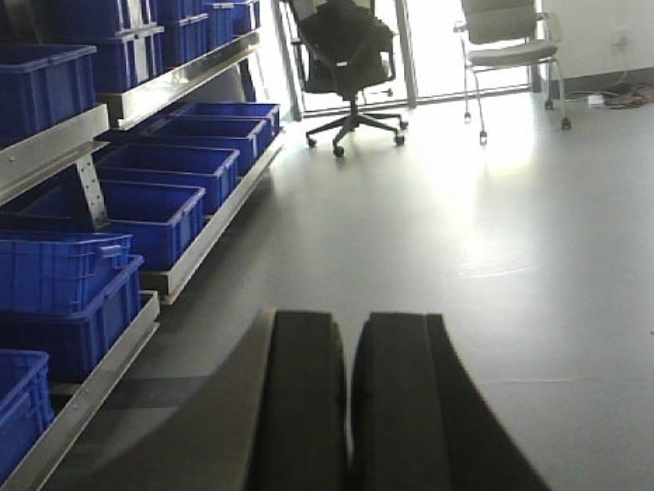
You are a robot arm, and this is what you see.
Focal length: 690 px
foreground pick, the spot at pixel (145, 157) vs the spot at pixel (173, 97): The spot at pixel (173, 97)
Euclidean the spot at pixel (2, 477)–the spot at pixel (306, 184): 2.36 m
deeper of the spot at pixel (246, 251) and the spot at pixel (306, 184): The spot at pixel (306, 184)
